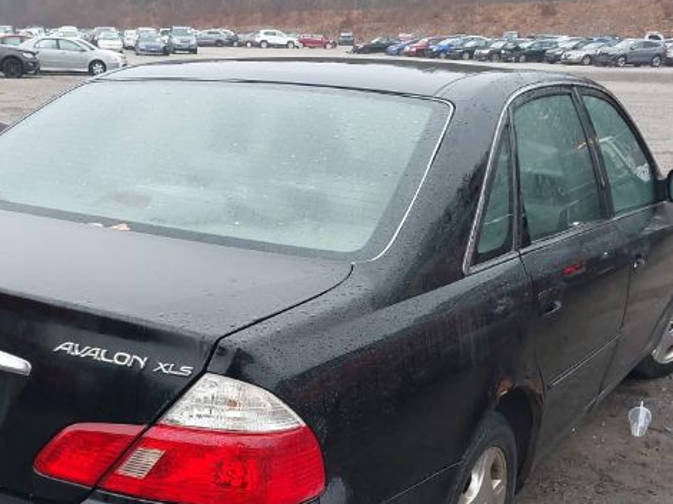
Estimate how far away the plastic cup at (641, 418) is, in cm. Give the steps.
Opposite edges: (639, 402), (639, 438)
True size ≈ 16.6 cm
Size in the image = 438 - 402 = 36 px
Focal length ≈ 950 px
Depth = focal length · true size / size in the image = 950 · 16.6 / 36 = 438.1 cm
